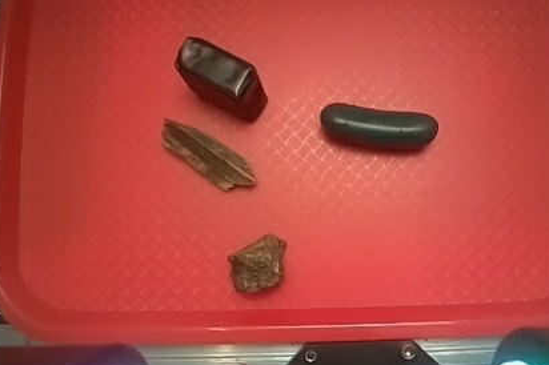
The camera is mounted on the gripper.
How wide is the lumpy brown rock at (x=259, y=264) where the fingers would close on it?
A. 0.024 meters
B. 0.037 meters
B
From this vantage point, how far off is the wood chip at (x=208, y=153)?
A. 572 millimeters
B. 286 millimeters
B
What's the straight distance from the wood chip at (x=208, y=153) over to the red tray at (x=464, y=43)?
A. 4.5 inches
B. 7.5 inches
B
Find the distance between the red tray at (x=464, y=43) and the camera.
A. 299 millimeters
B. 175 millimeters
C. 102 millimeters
A
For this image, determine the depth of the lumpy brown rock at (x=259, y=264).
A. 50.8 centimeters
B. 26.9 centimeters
B
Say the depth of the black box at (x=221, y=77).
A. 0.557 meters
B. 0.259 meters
B
